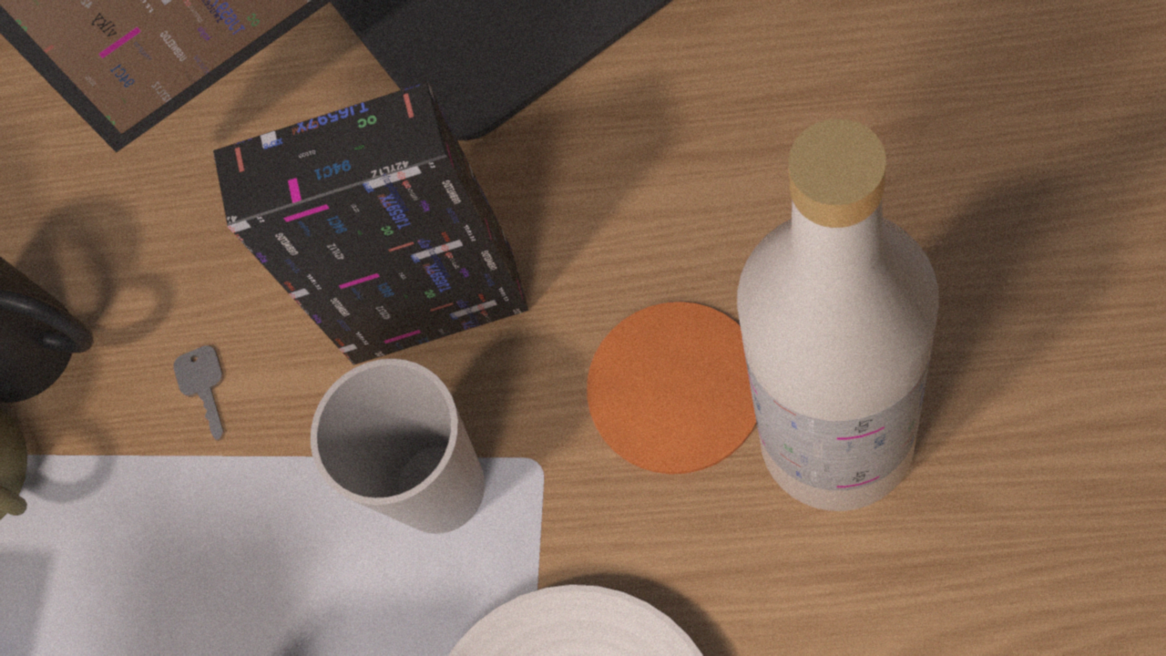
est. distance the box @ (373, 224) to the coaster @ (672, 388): 18.6 cm
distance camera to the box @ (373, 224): 66.4 cm
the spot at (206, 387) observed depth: 80.4 cm
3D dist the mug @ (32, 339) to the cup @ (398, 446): 20.7 cm
